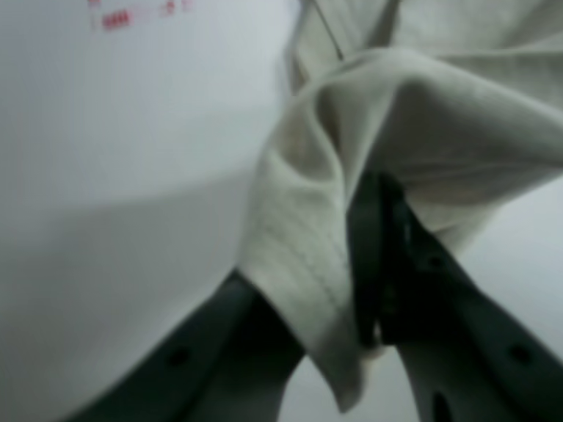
> Which sits closer to the camera, point (34, 209) or point (230, 232), in this frame?
point (230, 232)
> Guess how far point (41, 388) is from the lens.
about 32.6 cm
> Please tell me the depth of point (299, 263) as seen from the camera.
about 8.8 cm
